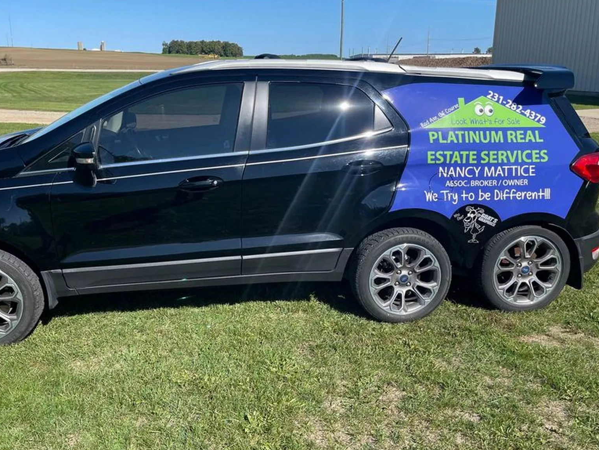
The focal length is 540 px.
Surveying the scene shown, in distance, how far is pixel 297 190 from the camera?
3.62m

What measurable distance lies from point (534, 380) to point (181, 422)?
208 cm

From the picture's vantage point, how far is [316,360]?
3.43 m

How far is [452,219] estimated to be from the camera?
387cm

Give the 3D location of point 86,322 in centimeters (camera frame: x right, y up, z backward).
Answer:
(-156, -71, -388)

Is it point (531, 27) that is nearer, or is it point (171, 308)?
point (171, 308)

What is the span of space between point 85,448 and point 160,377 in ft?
2.12

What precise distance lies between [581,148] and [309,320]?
229 cm

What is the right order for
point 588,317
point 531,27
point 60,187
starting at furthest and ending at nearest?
point 531,27 > point 588,317 > point 60,187

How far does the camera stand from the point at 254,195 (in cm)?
357

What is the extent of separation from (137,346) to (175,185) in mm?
1108

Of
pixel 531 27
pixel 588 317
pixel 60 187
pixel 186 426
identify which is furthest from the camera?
pixel 531 27

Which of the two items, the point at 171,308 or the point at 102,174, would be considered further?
the point at 171,308

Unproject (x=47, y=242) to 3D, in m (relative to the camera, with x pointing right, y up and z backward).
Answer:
(-1.64, -0.11, -3.41)

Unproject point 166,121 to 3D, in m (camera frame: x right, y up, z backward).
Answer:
(-0.94, 0.73, -3.74)

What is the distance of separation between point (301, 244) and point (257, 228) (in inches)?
13.0

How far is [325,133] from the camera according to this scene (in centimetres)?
368

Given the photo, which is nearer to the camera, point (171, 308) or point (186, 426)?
point (186, 426)

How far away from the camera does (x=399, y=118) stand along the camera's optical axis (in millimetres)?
3711

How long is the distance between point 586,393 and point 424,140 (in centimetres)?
180

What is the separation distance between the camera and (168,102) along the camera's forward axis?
3.65 metres

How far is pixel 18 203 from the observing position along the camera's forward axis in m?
3.32

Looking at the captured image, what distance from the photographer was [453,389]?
3185mm
